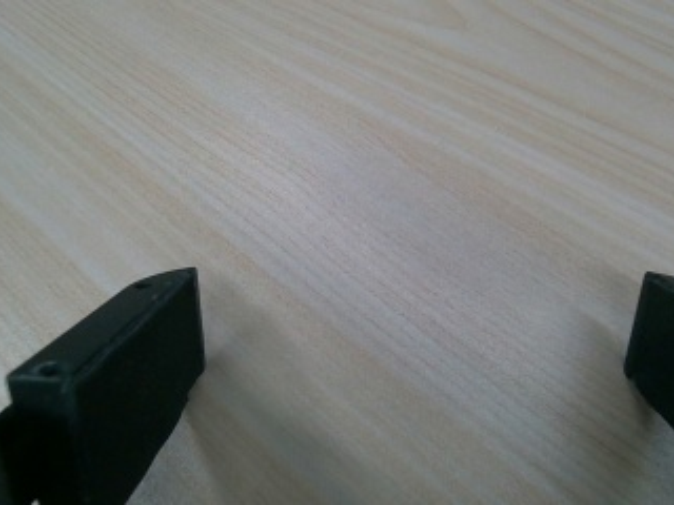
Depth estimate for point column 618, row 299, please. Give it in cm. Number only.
10.3
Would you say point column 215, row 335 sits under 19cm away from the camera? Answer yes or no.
Yes.
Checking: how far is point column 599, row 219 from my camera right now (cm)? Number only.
11.3
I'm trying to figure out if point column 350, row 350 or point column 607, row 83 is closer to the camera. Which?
point column 350, row 350
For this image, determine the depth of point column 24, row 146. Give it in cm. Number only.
13.6
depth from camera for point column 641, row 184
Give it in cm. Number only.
11.7
